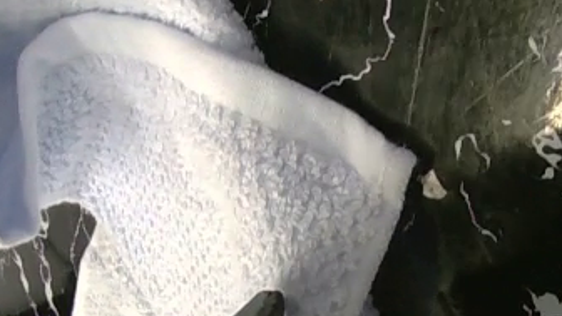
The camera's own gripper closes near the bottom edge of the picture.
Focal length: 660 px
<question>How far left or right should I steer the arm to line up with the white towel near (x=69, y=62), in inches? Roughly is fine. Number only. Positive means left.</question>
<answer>3</answer>
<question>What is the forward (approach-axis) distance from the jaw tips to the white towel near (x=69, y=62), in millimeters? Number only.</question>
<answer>68</answer>
